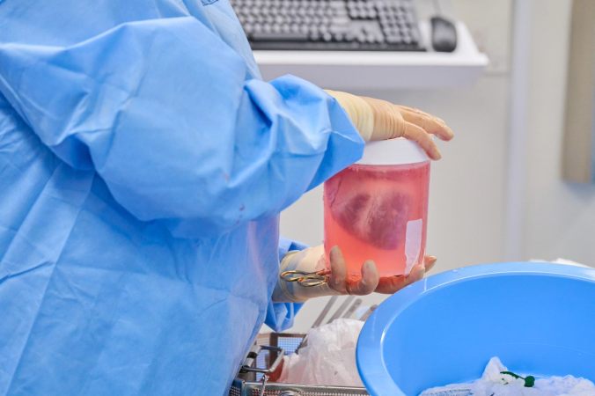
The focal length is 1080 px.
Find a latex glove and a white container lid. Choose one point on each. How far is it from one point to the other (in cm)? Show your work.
Latex glove: at (340, 276), depth ≈ 145.3 cm
White container lid: at (392, 152), depth ≈ 138.5 cm
Difference across the image ≈ 17.7 cm
Depth difference = 145.3 - 138.5 = 6.8 cm
Straight-line distance = sqrt(difference across the image^2 + depth difference^2) = sqrt(17.7^2 + 6.8^2) = 19.0 cm
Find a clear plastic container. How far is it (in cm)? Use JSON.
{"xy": [380, 209], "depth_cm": 142.6}
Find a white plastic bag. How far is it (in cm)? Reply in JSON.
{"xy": [326, 356], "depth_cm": 150.3}
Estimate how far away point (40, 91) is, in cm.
116.6
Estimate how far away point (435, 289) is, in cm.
139.2
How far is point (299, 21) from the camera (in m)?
2.210
